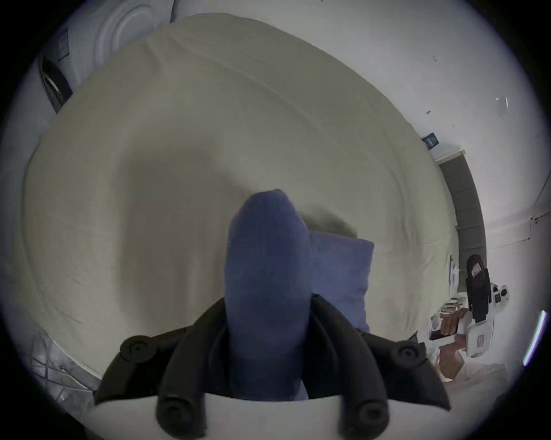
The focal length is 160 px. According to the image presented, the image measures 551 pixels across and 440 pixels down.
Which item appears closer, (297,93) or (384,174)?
(297,93)

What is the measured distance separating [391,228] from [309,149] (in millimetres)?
235

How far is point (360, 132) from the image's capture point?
0.31m

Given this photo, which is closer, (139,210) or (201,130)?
(139,210)

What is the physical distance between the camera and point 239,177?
0.18 m

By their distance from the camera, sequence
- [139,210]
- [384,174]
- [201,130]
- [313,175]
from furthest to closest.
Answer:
[384,174] → [313,175] → [201,130] → [139,210]

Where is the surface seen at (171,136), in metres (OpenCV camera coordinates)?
(-0.130, -0.105, 0.157)

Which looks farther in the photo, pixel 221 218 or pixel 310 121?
pixel 310 121

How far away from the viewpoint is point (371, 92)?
49.9cm

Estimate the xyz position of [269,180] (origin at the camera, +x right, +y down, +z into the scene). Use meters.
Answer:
(-0.008, -0.049, 0.194)

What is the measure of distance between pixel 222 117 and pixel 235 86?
0.08 m

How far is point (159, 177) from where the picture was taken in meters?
0.15

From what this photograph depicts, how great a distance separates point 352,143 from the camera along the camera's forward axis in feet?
0.92

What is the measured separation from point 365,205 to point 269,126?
0.671 feet

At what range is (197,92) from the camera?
0.17 m

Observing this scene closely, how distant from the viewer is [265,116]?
8.28 inches

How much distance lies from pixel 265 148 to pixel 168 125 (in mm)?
135

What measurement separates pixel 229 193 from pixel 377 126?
0.48 m

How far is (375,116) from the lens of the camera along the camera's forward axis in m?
0.39

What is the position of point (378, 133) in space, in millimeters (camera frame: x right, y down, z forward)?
(291, -250, 359)

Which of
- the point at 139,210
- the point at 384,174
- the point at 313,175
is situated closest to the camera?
the point at 139,210

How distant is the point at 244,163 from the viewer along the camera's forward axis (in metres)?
0.18
